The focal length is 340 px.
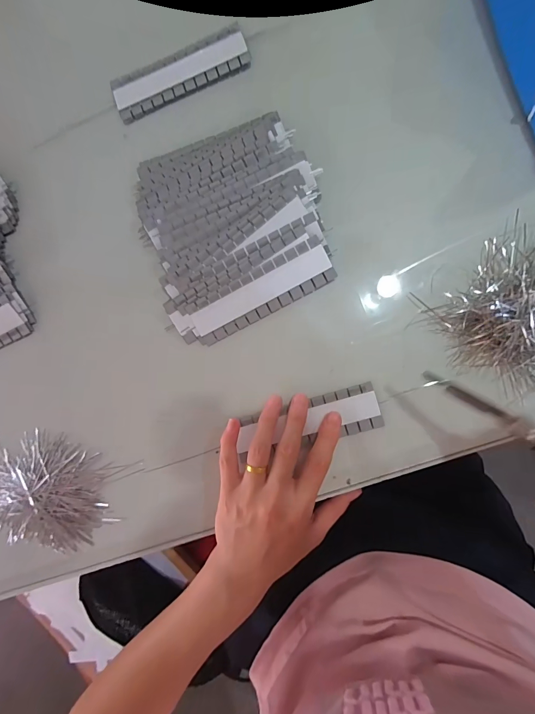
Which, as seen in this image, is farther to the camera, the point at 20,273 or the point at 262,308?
the point at 20,273

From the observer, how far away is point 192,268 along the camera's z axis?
0.286 meters

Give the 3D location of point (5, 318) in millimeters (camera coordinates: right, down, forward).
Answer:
(-243, -36, 310)

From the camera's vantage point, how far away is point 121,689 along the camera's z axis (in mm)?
266

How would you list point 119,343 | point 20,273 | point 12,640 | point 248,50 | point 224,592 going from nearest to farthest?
point 224,592 → point 248,50 → point 20,273 → point 119,343 → point 12,640

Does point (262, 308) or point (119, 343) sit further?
point (119, 343)

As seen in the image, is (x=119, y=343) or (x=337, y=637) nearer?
(x=337, y=637)

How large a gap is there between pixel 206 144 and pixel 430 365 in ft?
0.869

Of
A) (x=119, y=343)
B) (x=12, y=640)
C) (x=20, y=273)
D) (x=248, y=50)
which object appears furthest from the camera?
(x=12, y=640)

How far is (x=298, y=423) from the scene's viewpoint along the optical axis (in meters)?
0.272

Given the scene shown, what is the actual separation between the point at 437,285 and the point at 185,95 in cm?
27.8

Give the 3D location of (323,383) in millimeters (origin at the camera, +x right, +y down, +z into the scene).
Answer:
(49, 23, 290)

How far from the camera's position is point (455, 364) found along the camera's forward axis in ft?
0.899

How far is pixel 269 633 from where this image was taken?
13.48 inches

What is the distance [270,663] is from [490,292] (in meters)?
0.411

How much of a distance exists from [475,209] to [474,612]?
35.4cm

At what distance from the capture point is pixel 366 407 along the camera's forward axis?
281 mm

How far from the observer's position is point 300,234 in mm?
278

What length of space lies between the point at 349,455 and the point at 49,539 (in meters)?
0.284

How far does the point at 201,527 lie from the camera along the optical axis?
299 mm

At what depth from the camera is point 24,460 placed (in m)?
0.314

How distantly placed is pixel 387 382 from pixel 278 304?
0.373 feet

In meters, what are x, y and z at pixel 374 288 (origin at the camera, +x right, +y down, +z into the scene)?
(0.092, -0.059, 0.289)
